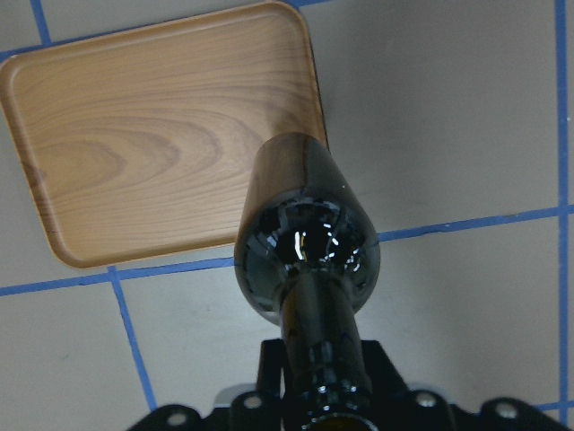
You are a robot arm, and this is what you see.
(1) How far apart are point (x=266, y=217) and point (x=264, y=372) in real space, point to point?
[a] 7.8 cm
[b] 60.6 cm
[c] 30.6 cm
[d] 15.4 cm
Solution: [a]
(2) what depth is point (x=402, y=99) at
[a] 24.1 cm
[b] 40.6 cm
Solution: [b]
(3) What distance separates point (x=33, y=344) from the camera?
[a] 7.8 cm
[b] 14.4 cm
[c] 48.8 cm
[d] 26.5 cm
Solution: [c]
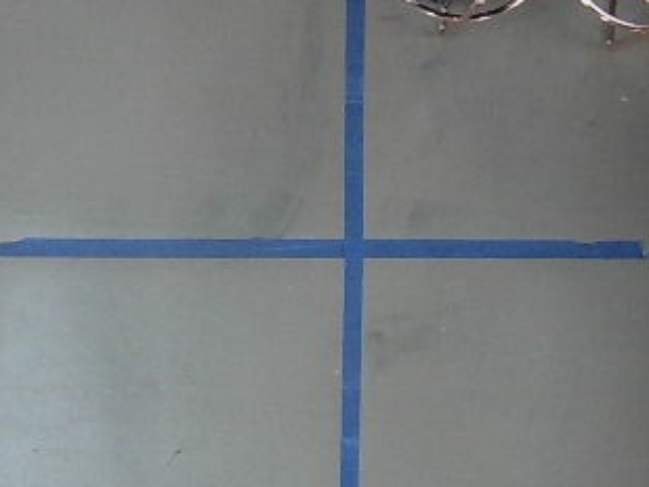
(4) How far apart are point (x=274, y=91) and point (x=206, y=34) in real space, point to point?
[a] 4.5 cm
[b] 8.4 cm
Solution: [a]
(5) what depth is point (x=177, y=87) at
[a] 98.1 cm
[b] 50.4 cm
Solution: [b]
(6) What distance separates point (x=206, y=34) from the camera?
[a] 22.3 cm
[b] 50.2 cm
[c] 33.5 cm
Solution: [b]
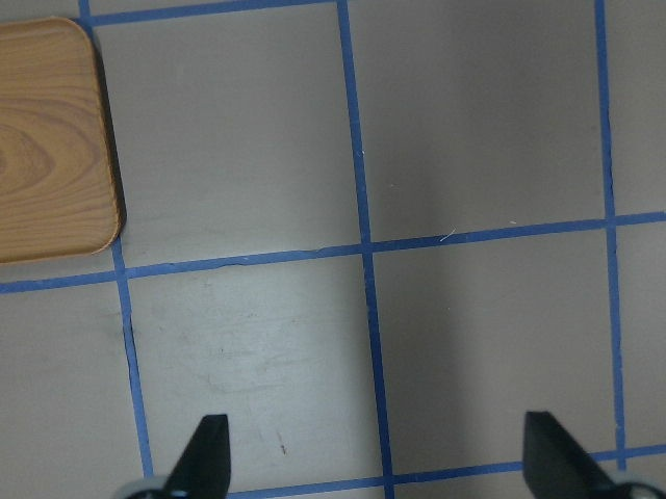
(7) How far apart are point (x=402, y=259) and point (x=548, y=246) in real space, point to point?
[a] 10.2 cm
[b] 7.2 cm
[c] 14.5 cm
[d] 5.1 cm
Solution: [c]
(8) what depth is point (x=402, y=259) at
[a] 73.7 cm
[b] 47.4 cm
Solution: [b]
(9) What distance separates point (x=548, y=246) from the camera?
[a] 47.4 cm
[b] 23.1 cm
[c] 33.1 cm
[d] 16.1 cm
Solution: [a]
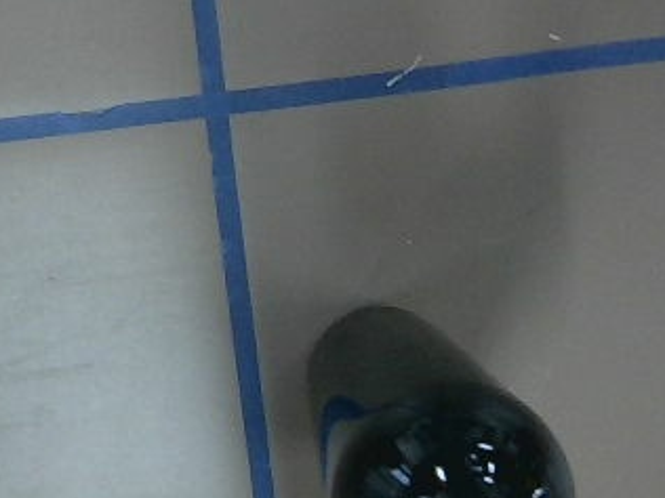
(10) How far apart are point (x=569, y=444) and point (x=346, y=118) in real space, point to point?
[a] 17.8 cm
[b] 29.0 cm
Solution: [a]
(11) what depth is point (x=24, y=354) at
[a] 77.7 cm
[b] 41.6 cm
[c] 145.2 cm
Solution: [b]
(12) What distance separates point (x=95, y=26) from the camera?
[a] 40.2 cm
[b] 9.4 cm
[c] 19.4 cm
[d] 83.3 cm
Solution: [a]
